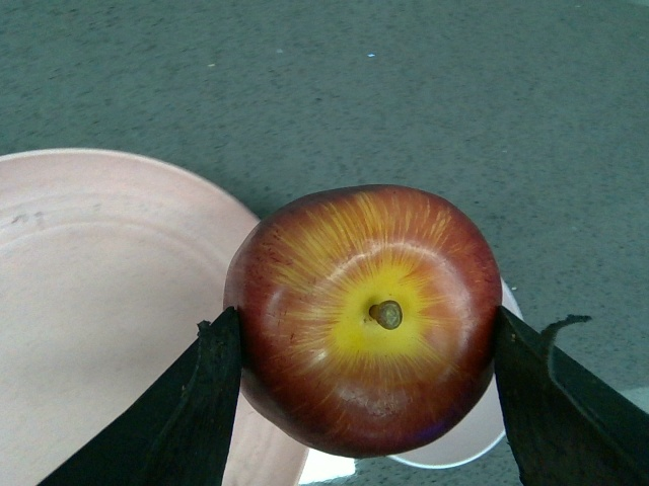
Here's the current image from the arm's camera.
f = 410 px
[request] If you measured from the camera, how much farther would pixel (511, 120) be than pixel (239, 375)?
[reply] around 0.254 m
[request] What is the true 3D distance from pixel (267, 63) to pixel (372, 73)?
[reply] around 0.084 m
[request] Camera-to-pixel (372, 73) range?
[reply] around 0.317 m
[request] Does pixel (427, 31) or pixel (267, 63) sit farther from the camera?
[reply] pixel (427, 31)
